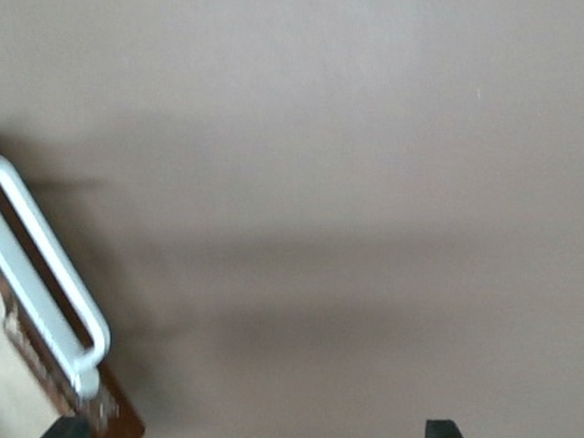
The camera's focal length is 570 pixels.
From where this photo was taken, how far away is the spot at 231,291?
A. 0.592 metres
B. 1.177 metres
=> A
What's the spatial distance between the spot at 231,291 and the spot at 0,269?
A. 0.491 metres
B. 0.118 metres
C. 0.241 metres
=> C
What's the depth to the spot at 415,269?
A. 0.121 metres
B. 0.580 metres
C. 0.265 metres
D. 1.270 metres
=> B
